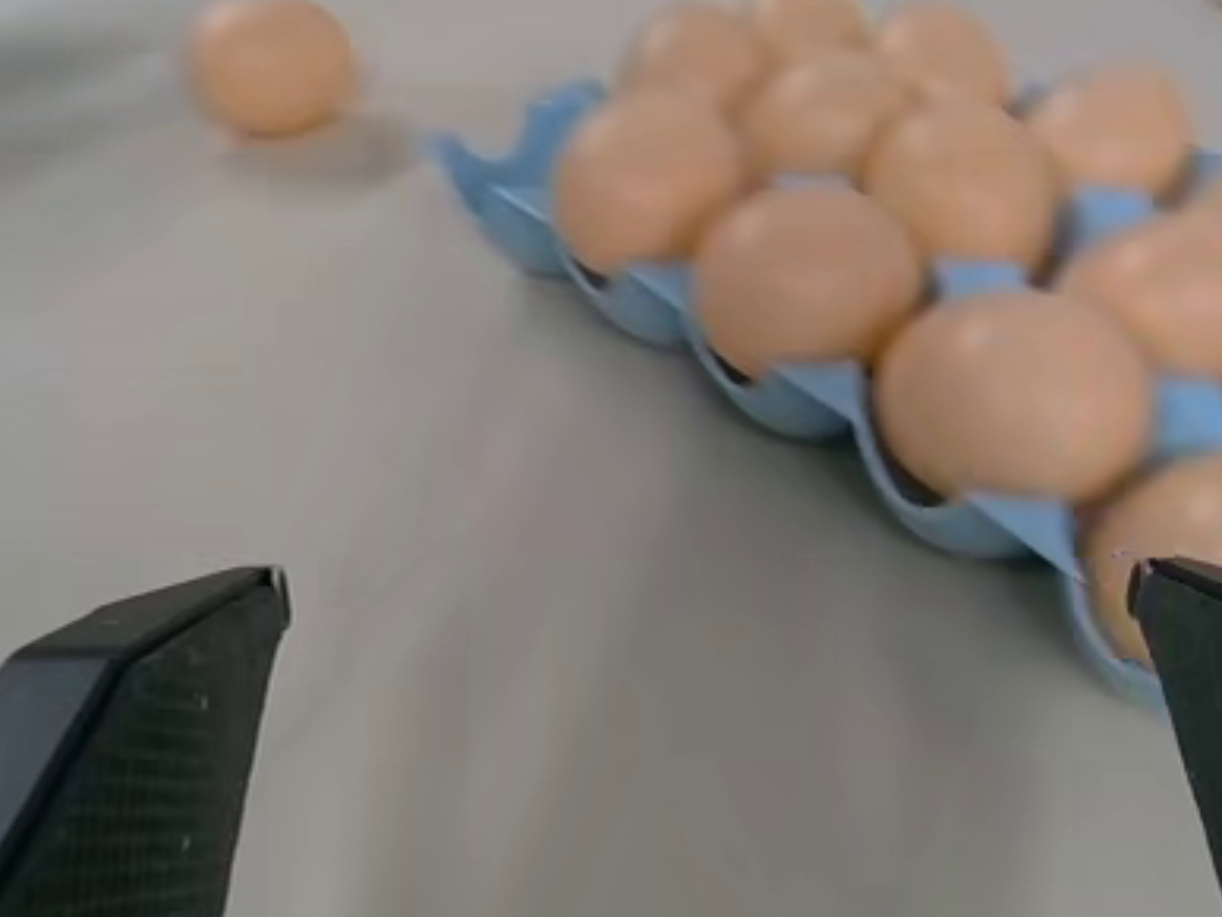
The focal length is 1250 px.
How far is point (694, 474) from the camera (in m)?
0.271
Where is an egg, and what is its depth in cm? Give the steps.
Position in the image: (269, 61)
Edge pixels: (189, 86), (351, 45)
Apparent size = √((351 - 189)² + (86 - 45)²) = 167 px
True size ≈ 5.0 cm
Distance from the camera = focal length × true size / apparent size = 1250 × 5.0 / 167 = 37.4 cm
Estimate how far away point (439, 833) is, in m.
0.202
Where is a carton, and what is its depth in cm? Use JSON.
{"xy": [508, 203], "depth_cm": 32.1}
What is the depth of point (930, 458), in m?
0.233
